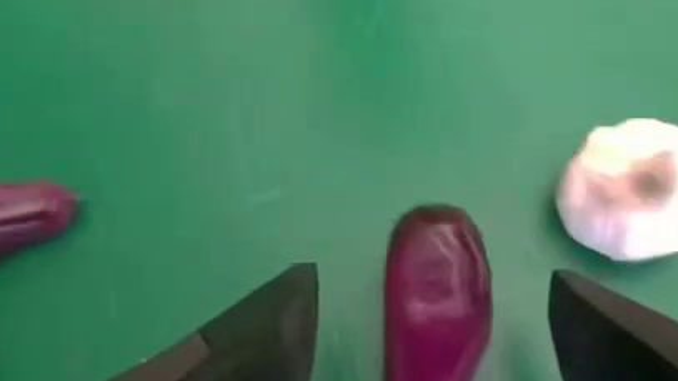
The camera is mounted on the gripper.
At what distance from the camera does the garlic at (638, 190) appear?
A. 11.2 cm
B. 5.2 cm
A
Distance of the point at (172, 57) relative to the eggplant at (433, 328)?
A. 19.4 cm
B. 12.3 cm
B
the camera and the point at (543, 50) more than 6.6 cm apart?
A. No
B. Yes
B
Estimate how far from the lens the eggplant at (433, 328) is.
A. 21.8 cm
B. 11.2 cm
B
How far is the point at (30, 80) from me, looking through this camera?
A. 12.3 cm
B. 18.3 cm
B
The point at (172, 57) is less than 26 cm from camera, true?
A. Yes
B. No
A
